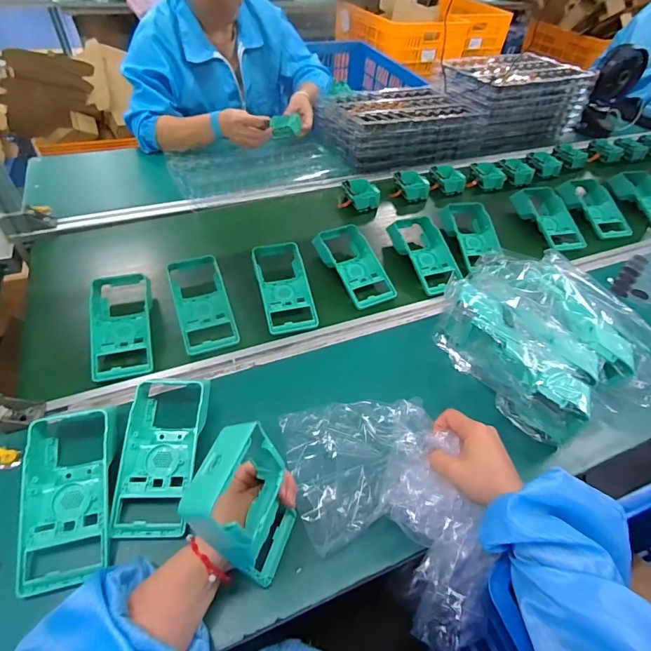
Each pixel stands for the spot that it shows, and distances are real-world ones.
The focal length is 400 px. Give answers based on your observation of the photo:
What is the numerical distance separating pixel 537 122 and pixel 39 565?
1.411 m

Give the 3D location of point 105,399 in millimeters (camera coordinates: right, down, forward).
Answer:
(-293, 99, 531)

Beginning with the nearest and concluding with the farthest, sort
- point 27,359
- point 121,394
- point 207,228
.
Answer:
point 121,394 < point 27,359 < point 207,228

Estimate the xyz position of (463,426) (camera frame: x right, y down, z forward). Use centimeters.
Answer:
(14.6, 10.7, 42.1)

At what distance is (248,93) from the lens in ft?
3.544

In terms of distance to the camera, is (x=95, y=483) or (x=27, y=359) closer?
(x=95, y=483)

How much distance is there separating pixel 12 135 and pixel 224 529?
1950 mm

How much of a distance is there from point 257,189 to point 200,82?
1.196 ft

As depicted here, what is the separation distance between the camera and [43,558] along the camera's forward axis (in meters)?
0.410

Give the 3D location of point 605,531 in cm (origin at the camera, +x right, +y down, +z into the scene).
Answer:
(25.8, 19.0, 36.7)

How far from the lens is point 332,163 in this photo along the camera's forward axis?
1.016 metres

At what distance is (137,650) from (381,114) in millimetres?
1054

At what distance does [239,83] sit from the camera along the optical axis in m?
1.055

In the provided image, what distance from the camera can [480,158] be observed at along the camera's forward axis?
1.097m

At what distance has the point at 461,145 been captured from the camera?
41.78 inches

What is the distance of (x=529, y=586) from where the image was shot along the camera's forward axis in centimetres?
34.8

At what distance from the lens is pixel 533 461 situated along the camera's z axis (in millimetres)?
544

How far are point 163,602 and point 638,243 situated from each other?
40.49 inches

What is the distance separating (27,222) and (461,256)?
81.5cm

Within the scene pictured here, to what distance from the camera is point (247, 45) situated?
1.031 m

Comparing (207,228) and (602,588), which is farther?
(207,228)

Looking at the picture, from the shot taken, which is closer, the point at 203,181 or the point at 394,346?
the point at 394,346

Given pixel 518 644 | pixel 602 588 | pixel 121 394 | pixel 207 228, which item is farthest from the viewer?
pixel 207 228
